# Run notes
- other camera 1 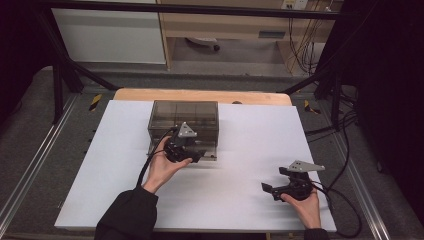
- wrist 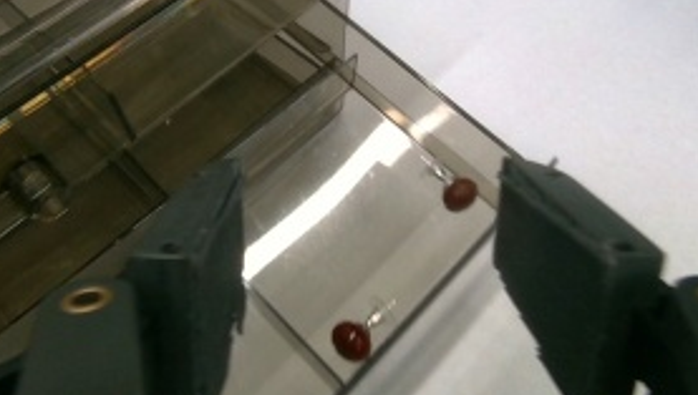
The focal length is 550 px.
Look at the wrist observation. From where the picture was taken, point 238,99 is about 8.5 inches away.
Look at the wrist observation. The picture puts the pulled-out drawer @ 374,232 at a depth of 7.9 inches.
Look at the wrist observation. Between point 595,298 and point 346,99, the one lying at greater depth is point 346,99.
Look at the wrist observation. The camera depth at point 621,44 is 9.8 inches.
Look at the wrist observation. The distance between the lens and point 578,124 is 9.0 inches.
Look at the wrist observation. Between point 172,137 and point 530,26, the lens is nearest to point 172,137.
